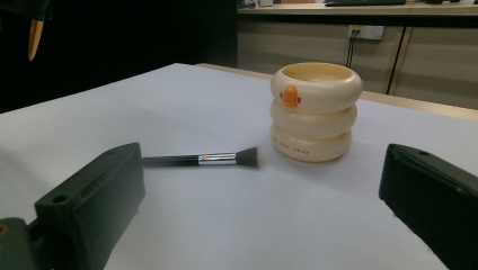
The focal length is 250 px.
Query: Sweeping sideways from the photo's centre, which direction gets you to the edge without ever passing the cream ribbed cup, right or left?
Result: left
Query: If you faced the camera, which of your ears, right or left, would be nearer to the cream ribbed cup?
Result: left
